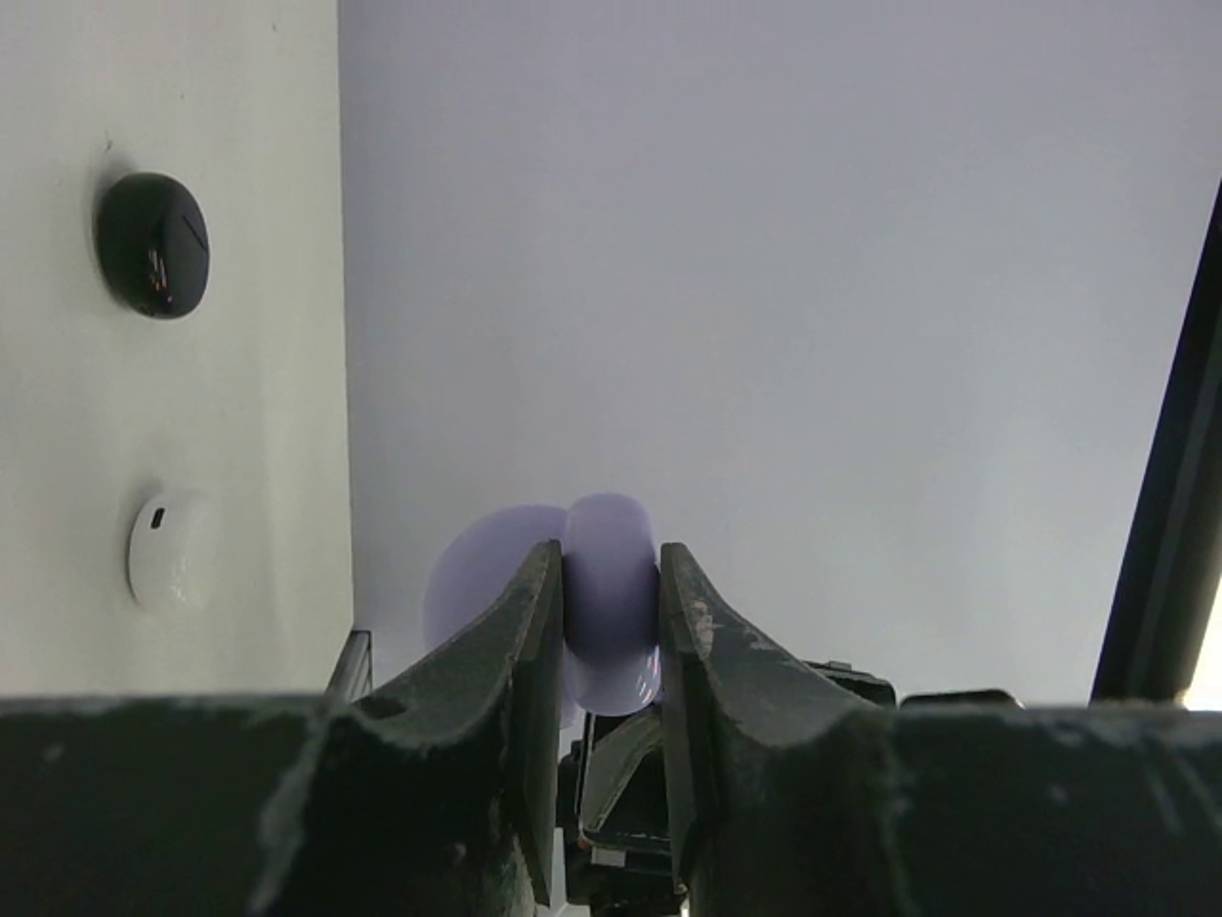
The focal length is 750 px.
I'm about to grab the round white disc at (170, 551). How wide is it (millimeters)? about 31 millimetres
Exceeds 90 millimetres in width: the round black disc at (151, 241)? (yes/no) no
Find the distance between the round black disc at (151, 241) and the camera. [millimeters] about 241 millimetres
